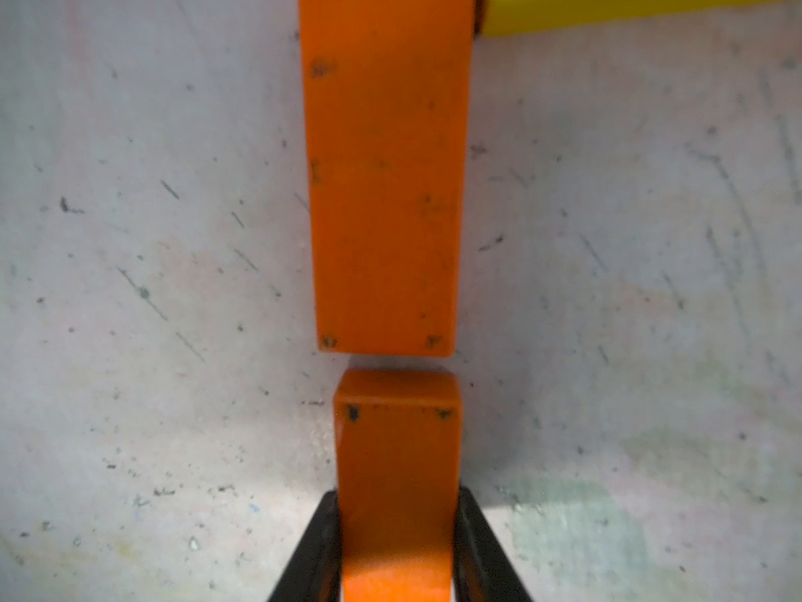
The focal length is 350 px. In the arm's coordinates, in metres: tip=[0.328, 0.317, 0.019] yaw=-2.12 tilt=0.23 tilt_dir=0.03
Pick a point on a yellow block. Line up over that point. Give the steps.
Yellow block: pixel (637, 8)
Where the gripper would land: (391, 503)
Gap right in the image: about 0.044 m
Gap up in the image: about 0.106 m
Image right, in the arm's axes = (cos(yaw), sin(yaw)) = (cos(-2.12), sin(-2.12)) = (-0.522, -0.853)
Image up, in the arm's axes = (-sin(yaw), cos(yaw)) = (0.853, -0.522)
Move = gap right * image right + gap up * image up = 0.044 * (-0.522, -0.853) + 0.106 * (0.853, -0.522) = (0.067, -0.093) m
Goal = tip + move = (0.328, 0.317) + (0.067, -0.093) = (0.395, 0.224) m
Length of the move = sqrt(0.067^2 + (-0.093)^2) = 0.115 m
Lined up before moving (within 0.02 m)? 0.115 >= 0.02, so no
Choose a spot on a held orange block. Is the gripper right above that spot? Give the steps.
Held orange block: pixel (398, 455)
Where the gripper would land: (391, 503)
Gap right in the image: about 0.003 m
Gap up in the image: about 0.023 m
Image right, in the arm's axes = (cos(yaw), sin(yaw)) = (cos(-2.12), sin(-2.12)) = (-0.522, -0.853)
Image up, in the arm's axes = (-sin(yaw), cos(yaw)) = (0.853, -0.522)
Move = gap right * image right + gap up * image up = 0.003 * (-0.522, -0.853) + 0.023 * (0.853, -0.522) = (0.018, -0.015) m
Goal = tip + move = (0.328, 0.317) + (0.018, -0.015) = (0.346, 0.302) m
Length of the move = sqrt(0.018^2 + (-0.015)^2) = 0.023 m
Lined up (within 0.02 m)? 0.023 >= 0.02, so no
